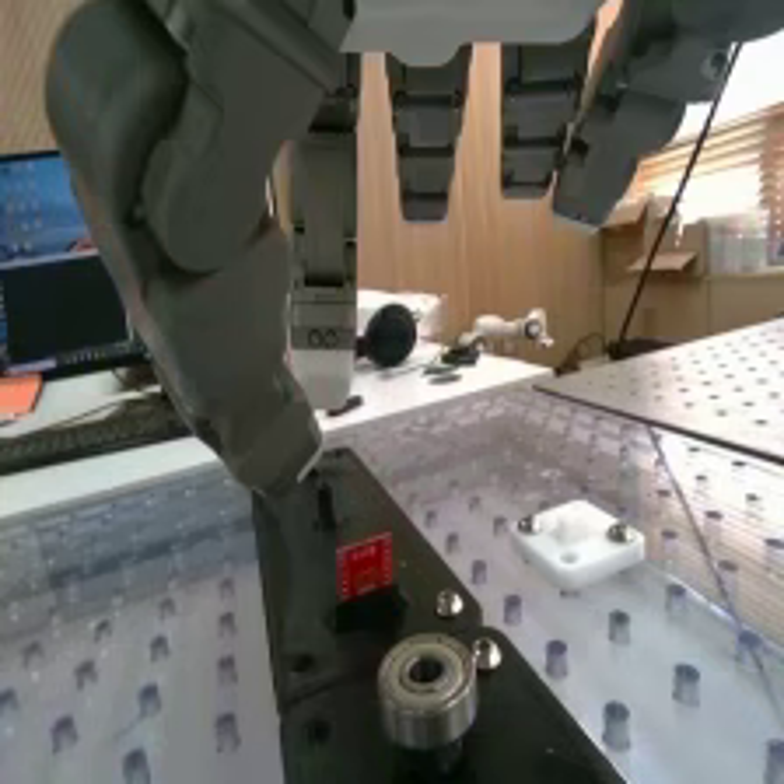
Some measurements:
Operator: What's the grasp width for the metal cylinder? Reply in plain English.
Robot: 22 mm
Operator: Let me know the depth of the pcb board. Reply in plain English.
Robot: The camera is 163 mm from the pcb board.
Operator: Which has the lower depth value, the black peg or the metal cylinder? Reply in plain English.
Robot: The nearer one is the metal cylinder.
